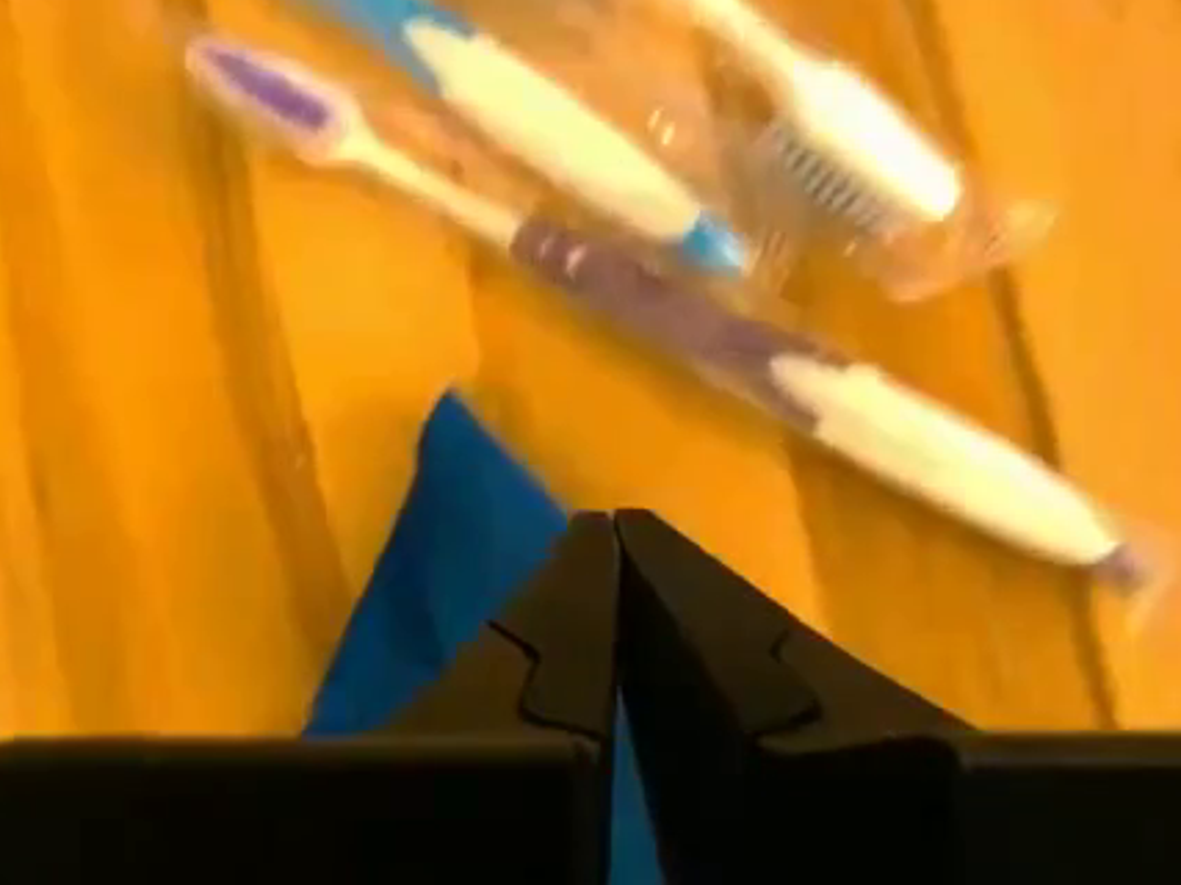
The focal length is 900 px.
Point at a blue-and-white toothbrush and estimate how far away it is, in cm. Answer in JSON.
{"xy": [543, 125], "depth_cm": 15.3}
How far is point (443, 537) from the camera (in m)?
0.156
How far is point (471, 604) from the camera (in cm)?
15.4
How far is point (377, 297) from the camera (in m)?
0.167
